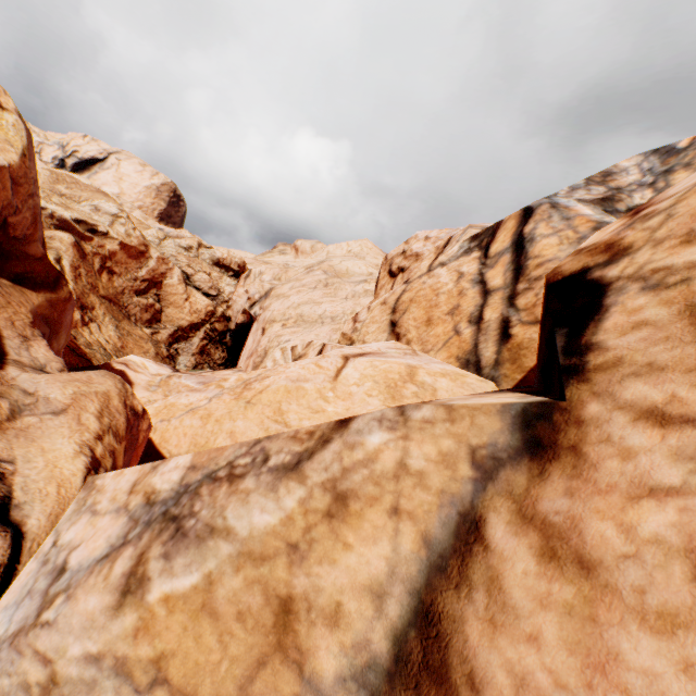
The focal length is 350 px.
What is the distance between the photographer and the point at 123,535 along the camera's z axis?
4.09 metres

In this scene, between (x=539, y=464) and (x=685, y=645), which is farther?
(x=539, y=464)

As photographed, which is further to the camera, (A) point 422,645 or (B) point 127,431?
(B) point 127,431

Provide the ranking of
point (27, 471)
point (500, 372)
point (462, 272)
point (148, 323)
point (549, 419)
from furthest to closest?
point (148, 323) → point (462, 272) → point (500, 372) → point (27, 471) → point (549, 419)

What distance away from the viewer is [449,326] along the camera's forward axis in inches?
460

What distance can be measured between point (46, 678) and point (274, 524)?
248 centimetres

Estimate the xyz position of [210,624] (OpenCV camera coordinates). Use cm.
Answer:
(-129, 259, 326)

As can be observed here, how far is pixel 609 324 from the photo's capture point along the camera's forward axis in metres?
3.37

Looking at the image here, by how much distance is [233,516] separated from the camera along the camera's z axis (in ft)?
12.0

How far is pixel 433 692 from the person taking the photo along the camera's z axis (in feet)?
8.55

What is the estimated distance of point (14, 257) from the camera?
7.96 m

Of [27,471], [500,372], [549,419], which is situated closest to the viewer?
[549,419]

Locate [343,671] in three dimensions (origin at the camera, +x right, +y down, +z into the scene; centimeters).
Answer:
(-4, 271, 291)

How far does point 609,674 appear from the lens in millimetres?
1811

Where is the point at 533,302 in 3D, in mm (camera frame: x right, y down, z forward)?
(5091, -1239, 9555)

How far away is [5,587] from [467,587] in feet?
17.5

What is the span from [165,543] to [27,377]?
15.8 feet

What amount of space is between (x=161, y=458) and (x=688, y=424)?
1065 centimetres

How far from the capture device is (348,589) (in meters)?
3.15

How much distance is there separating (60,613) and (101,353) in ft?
60.7

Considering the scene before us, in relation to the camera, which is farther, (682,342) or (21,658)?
(21,658)

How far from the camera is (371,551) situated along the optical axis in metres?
3.23

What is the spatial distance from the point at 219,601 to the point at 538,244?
36.5 feet
